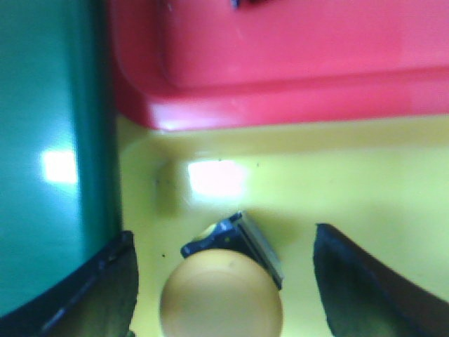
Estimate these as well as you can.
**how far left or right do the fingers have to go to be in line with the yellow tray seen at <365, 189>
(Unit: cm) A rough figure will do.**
Roughly 7 centimetres right for the yellow tray seen at <365, 189>.

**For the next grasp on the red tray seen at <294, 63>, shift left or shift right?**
Right, that's it.

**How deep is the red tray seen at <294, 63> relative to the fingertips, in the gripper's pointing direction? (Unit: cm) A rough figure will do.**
Approximately 8 centimetres.

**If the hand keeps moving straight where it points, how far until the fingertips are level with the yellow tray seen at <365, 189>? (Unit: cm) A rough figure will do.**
Still 6 centimetres.

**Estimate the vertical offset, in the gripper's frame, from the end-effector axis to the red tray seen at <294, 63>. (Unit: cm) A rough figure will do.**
Just 6 centimetres up.

